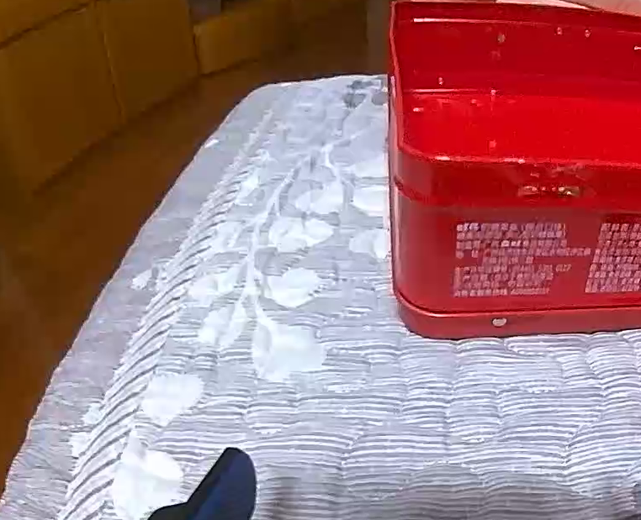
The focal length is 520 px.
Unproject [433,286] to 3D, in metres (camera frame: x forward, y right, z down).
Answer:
(0.157, 0.035, 0.008)

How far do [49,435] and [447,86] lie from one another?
310 millimetres

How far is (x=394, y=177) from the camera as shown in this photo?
0.15 m

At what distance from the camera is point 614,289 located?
149 millimetres

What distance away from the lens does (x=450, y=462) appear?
0.447 ft

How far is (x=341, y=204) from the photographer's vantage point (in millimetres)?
241

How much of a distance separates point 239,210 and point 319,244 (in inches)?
1.96

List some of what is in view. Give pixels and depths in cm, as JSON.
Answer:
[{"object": "open red tin box", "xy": [618, 172], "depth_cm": 12.3}, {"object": "wooden floor", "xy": [55, 206], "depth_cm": 133.5}]

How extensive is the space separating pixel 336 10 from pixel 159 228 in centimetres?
249.8

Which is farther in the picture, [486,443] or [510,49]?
[510,49]

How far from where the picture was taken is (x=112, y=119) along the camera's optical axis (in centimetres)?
147.2

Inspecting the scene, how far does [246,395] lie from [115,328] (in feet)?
0.23

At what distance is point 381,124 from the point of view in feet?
0.99

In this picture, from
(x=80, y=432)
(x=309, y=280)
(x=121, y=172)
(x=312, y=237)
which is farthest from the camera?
(x=121, y=172)

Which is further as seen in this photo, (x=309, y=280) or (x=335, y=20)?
(x=335, y=20)

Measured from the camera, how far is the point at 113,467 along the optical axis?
14.8 cm

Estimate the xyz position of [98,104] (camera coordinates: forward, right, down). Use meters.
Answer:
(1.408, -0.687, -0.464)

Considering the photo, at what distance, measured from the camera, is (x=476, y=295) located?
156 mm
